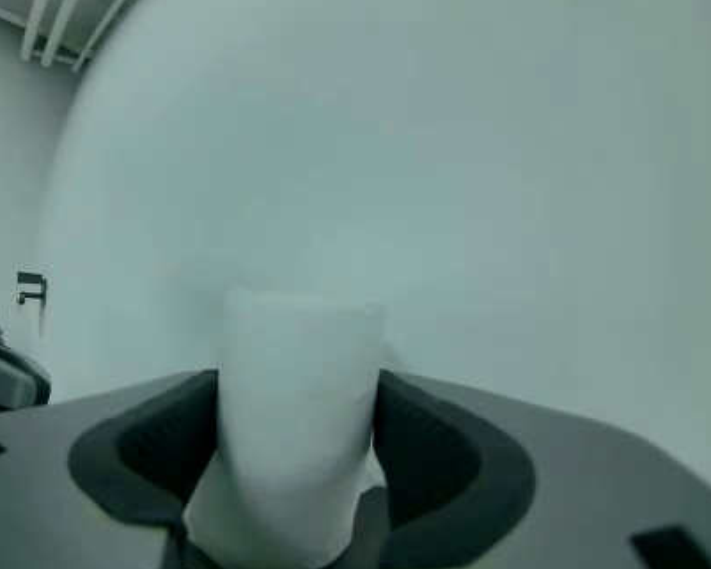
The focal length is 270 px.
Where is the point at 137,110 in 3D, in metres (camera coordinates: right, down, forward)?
(-0.370, -0.299, 0.304)

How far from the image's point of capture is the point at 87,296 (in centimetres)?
32.9

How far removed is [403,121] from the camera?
0.140 m

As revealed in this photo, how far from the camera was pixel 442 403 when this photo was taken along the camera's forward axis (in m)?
0.074

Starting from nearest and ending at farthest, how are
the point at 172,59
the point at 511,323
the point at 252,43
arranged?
the point at 511,323 < the point at 252,43 < the point at 172,59

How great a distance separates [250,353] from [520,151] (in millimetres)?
149

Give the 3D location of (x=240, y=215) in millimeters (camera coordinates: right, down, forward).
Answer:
(-87, -52, 186)

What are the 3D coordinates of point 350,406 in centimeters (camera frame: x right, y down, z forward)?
(-0.1, 3.9, 8.4)

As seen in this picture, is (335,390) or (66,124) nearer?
(335,390)

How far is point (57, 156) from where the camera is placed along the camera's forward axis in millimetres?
809

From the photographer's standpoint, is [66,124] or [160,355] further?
[66,124]

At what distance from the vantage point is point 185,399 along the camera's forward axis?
0.068m

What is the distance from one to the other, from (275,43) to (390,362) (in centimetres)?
28.0

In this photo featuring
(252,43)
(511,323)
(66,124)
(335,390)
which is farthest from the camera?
(66,124)

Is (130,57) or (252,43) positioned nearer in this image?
(252,43)

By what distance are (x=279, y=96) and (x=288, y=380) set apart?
0.209 metres

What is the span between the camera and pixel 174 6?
1.037 feet

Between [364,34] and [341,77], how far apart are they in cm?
4.2

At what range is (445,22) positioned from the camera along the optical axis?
0.127 m

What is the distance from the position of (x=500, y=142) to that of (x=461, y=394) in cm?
11.9

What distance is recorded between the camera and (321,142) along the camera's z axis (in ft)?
0.526

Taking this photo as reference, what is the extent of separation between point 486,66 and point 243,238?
195mm

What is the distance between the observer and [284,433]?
0.076 m
